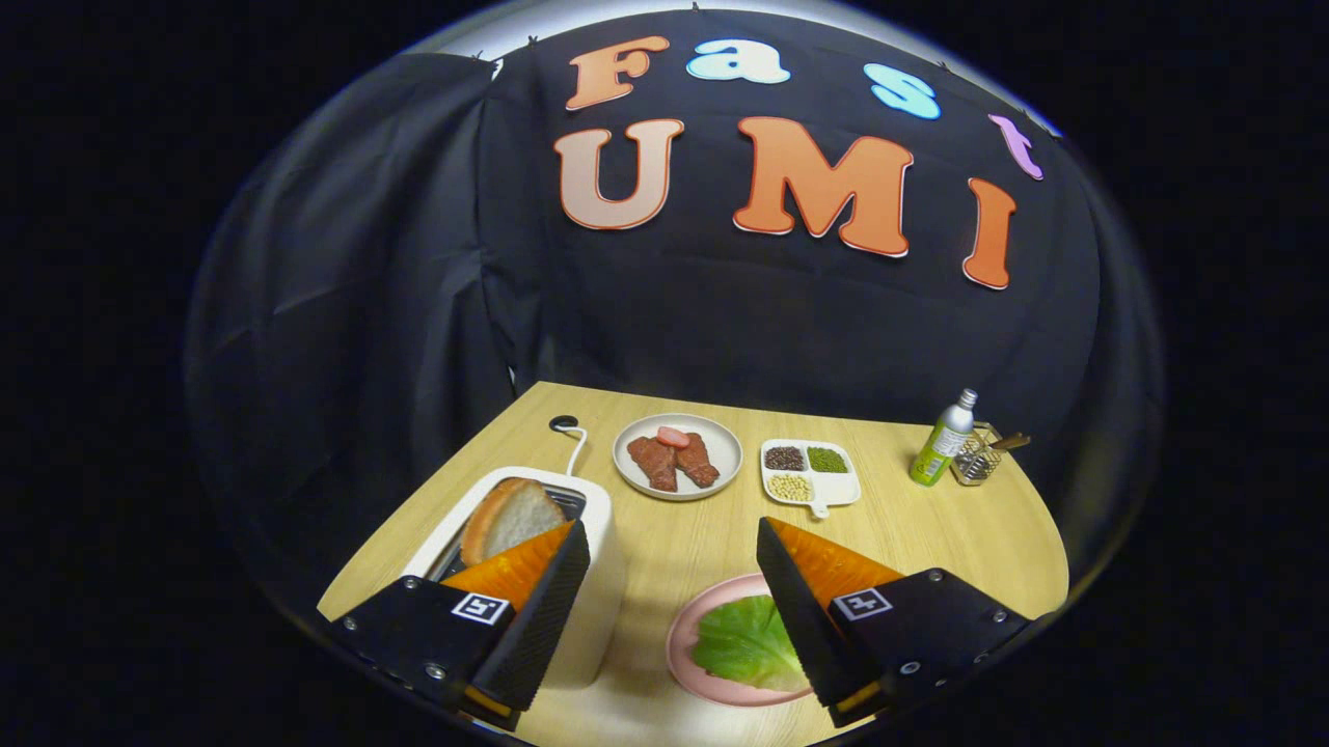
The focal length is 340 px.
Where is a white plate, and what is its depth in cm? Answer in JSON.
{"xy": [626, 462], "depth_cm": 51.0}
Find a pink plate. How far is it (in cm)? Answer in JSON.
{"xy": [680, 632], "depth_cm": 24.8}
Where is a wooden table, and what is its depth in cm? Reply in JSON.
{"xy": [934, 540], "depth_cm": 34.3}
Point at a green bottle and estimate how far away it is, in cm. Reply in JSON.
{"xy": [943, 442], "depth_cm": 41.4}
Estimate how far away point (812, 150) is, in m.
0.469
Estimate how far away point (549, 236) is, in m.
0.756
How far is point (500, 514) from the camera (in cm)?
16.0
